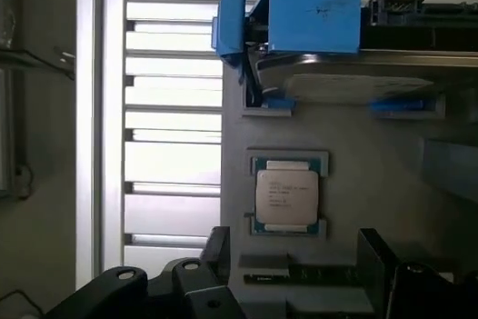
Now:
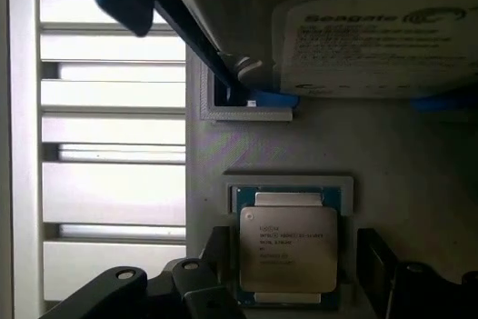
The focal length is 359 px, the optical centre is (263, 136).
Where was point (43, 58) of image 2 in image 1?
[127, 73]
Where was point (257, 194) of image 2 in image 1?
[268, 162]
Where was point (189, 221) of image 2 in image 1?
[223, 180]
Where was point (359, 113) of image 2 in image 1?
[333, 111]
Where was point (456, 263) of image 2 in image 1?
[394, 208]
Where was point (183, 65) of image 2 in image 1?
[220, 79]
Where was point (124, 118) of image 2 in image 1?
[180, 113]
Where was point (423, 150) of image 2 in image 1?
[373, 136]
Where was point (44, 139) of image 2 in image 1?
[126, 126]
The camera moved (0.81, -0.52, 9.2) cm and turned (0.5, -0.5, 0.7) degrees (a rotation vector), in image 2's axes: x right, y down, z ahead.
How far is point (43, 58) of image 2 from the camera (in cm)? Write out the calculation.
In image 1: (127, 73)
Lens distortion: small
With the camera's turn undone = (127, 73) rotated by (-0.5, 0.5, -0.7) degrees = (130, 78)
Parallax in x = 130 - 43 = 87 px
Pixels from centre = 130 - 263 = -133 px
Depth = (focal length * move right - pixels from centre * move ahead) / parallax = (359 * 0.81 - (-133) * 9.2) / 87 = (290.79 - (-1223.6)) / 87 = 1514.39 / 87 = 17.4 cm
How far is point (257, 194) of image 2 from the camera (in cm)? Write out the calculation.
In image 1: (268, 162)
Lens distortion: small
With the camera's turn undone = (268, 162) rotated by (-0.5, 0.5, -0.7) degrees = (271, 165)
Parallax in y = 165 - 194 = -29 px
Pixels from centre = 165 - 136 = 29 px
Depth = (focal length * move down - pixels from centre * move ahead) / parallax = (359 * (-0.52) - 29 * 9.2) / (-29) = (-186.68 - 266.8) / (-29) = -453.48 / (-29) = 15.6 cm
